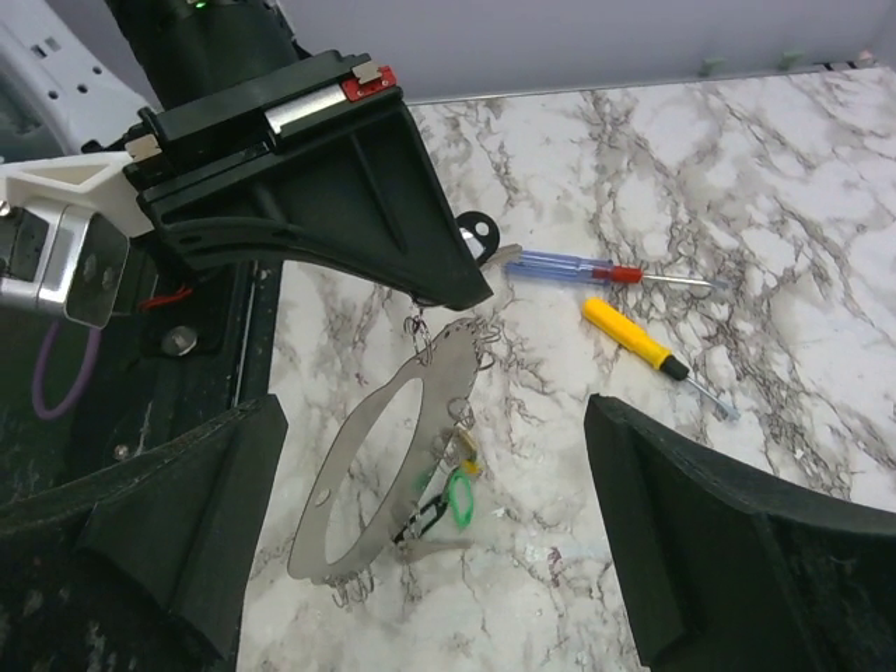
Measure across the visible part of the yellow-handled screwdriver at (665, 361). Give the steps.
Actual size ≈ 14.5 cm
Endpoints: (585, 302), (738, 415)
Size in the image = √((738 − 585)² + (415 − 302)²) = 190 px
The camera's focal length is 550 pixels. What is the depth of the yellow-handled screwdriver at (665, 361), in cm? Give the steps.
Depth = focal length × actual size / size in the image = 550 × 14.5 / 190 = 42.0 cm
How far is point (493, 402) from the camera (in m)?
0.43
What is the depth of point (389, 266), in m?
0.21
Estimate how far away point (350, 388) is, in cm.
44.5
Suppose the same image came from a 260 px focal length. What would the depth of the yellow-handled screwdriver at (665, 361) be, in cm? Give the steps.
Depth = focal length × actual size / size in the image = 260 × 14.5 / 190 = 19.8 cm
